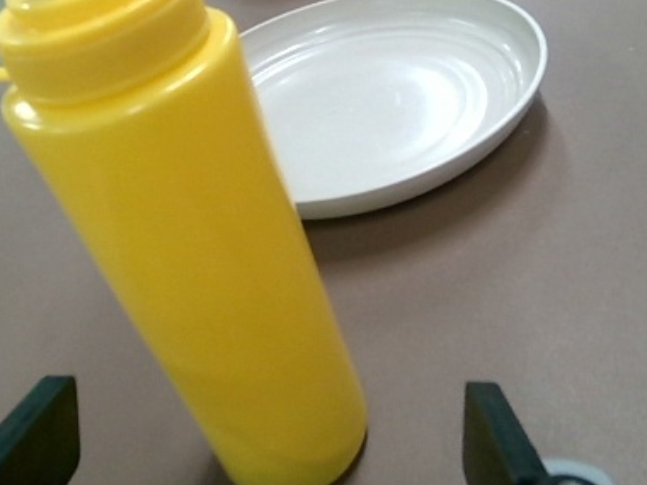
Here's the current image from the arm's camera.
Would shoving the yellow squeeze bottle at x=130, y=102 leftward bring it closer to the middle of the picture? no
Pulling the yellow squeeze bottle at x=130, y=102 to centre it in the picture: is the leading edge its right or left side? right
